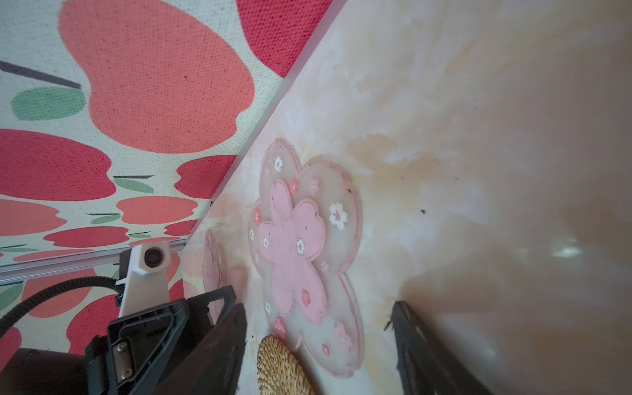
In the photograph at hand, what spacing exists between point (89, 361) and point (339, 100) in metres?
0.290

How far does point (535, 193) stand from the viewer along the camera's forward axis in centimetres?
6.3

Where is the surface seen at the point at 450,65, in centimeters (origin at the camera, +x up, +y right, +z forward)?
(4.1, 4.7, 7.9)

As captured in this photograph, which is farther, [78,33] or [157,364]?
[157,364]

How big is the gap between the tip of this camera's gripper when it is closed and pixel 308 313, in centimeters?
6.5

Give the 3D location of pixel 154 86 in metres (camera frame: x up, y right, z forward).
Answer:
(0.084, -0.143, 0.192)

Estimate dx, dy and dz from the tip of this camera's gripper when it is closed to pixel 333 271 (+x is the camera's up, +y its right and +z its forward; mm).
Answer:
(4, 10, 37)

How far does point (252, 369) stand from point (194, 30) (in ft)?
0.992

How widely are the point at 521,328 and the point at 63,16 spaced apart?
0.267 metres

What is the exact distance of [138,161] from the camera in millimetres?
289

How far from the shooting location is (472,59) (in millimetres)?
74

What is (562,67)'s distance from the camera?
0.190ft

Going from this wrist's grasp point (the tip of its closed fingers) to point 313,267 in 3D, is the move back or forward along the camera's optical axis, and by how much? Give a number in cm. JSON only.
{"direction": "forward", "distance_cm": 5.2}

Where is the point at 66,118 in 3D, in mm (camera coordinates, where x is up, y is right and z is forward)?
(61, -234, 204)

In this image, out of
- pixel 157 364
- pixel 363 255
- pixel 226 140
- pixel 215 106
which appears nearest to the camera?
pixel 363 255

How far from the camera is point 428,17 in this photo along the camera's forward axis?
0.084 meters

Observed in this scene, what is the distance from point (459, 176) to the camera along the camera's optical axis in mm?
78

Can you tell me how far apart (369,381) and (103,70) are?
0.269 m

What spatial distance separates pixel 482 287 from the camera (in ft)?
0.241

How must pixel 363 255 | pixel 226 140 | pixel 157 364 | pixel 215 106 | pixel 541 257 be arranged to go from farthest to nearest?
pixel 226 140, pixel 215 106, pixel 157 364, pixel 363 255, pixel 541 257

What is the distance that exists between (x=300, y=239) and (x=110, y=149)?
0.848 ft

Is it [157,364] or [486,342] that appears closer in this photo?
[486,342]

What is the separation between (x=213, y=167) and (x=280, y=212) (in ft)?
0.706

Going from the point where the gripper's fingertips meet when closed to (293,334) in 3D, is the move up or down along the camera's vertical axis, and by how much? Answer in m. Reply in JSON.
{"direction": "down", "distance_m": 0.056}

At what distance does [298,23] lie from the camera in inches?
6.59

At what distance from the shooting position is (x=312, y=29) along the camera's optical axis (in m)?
0.174
